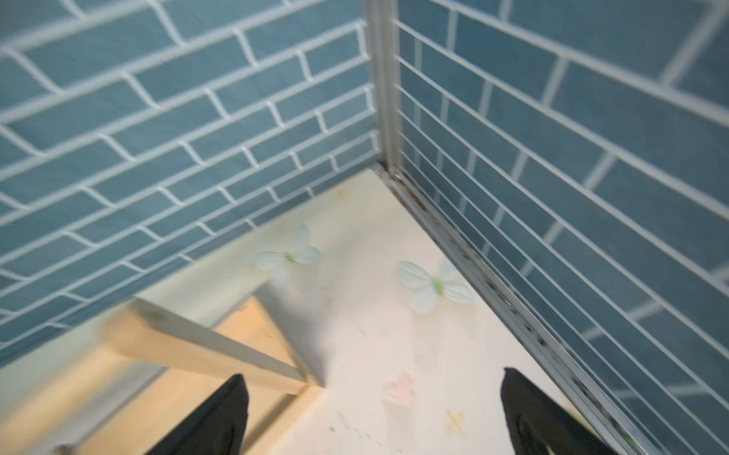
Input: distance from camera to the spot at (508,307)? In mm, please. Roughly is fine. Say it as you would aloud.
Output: three hundred seventy millimetres
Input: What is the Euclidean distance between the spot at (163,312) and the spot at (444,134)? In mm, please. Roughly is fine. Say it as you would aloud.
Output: three hundred eighty-eight millimetres
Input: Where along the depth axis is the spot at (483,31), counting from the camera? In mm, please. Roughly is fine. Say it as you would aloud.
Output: two hundred fifty-nine millimetres
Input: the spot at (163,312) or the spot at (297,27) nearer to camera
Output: the spot at (163,312)
